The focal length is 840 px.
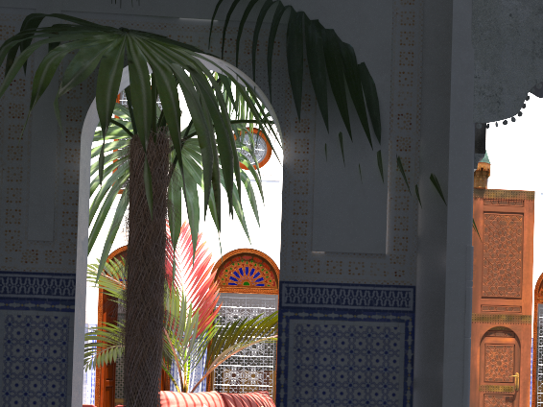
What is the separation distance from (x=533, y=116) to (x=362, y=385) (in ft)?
18.3

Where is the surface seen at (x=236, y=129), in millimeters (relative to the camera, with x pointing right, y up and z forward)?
(-153, 325, 3916)

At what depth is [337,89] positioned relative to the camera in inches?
115

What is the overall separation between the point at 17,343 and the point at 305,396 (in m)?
0.98

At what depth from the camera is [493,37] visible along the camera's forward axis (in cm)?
274

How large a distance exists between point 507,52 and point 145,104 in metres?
1.15

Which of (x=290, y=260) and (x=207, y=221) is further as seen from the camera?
(x=207, y=221)

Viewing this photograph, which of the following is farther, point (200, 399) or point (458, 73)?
point (200, 399)

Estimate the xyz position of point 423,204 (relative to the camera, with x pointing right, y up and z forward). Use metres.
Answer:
(0.53, 0.00, 2.95)

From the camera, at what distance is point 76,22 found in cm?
287

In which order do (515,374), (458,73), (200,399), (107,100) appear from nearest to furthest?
(107,100) → (458,73) → (200,399) → (515,374)

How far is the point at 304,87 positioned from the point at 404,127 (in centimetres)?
37

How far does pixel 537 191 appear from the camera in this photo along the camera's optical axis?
301 inches

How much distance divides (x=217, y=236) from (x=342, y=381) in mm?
4830

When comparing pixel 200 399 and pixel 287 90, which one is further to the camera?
pixel 200 399

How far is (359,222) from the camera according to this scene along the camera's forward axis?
9.59 ft

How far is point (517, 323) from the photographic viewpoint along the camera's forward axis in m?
7.36

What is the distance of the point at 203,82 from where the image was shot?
2.67 meters

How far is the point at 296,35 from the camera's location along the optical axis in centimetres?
295

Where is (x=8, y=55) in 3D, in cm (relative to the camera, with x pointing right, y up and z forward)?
(-82, 45, 284)

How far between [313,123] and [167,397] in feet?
11.6

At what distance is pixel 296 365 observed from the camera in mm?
2839

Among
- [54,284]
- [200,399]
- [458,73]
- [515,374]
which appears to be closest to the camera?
[458,73]
